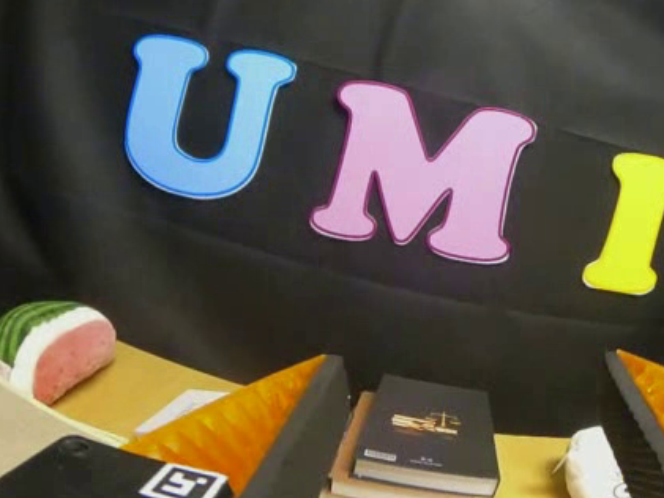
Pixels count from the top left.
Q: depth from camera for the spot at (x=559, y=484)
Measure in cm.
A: 66.1 centimeters
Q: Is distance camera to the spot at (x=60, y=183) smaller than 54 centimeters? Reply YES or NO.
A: NO
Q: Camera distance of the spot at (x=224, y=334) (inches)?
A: 38.7 inches
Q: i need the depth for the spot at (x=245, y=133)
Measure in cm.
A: 92.7 centimeters
